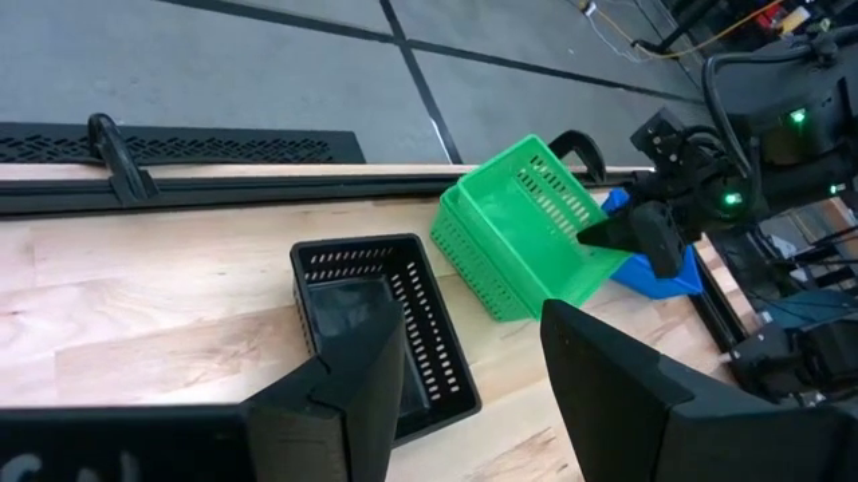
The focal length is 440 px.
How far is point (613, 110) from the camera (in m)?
3.039
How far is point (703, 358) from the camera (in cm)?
63.2
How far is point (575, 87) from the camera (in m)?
2.876
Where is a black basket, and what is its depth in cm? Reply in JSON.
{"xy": [358, 273], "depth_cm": 38.8}
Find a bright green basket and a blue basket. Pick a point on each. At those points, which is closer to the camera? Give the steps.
Bright green basket: at (516, 212), depth: about 50.5 cm
Blue basket: at (636, 276), depth: about 58.5 cm
Depths: 50.5 < 58.5
Answer: bright green basket
